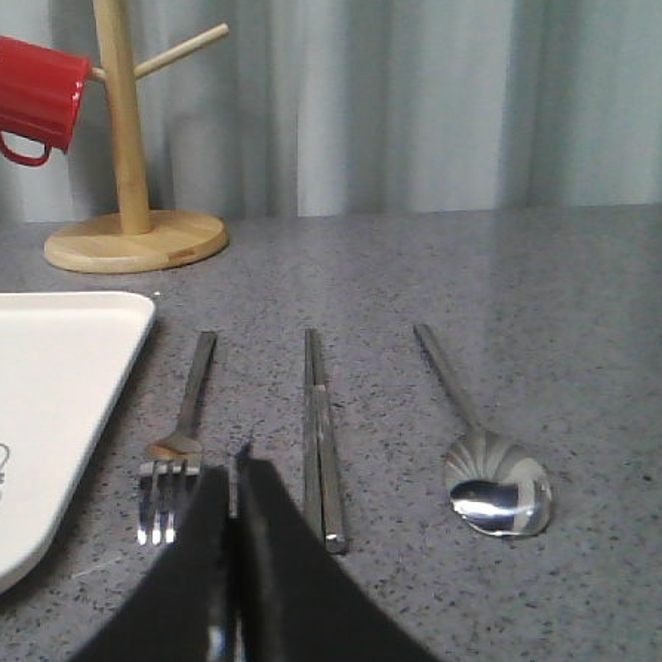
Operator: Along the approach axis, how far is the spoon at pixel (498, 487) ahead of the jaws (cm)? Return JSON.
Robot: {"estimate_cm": 13.0}
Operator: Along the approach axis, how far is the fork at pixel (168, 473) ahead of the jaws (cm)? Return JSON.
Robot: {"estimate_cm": 13.4}
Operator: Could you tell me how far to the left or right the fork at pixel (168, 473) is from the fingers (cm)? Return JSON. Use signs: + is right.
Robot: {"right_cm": -2.5}
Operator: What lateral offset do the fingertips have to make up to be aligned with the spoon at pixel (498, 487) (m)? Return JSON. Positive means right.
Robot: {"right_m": 0.095}
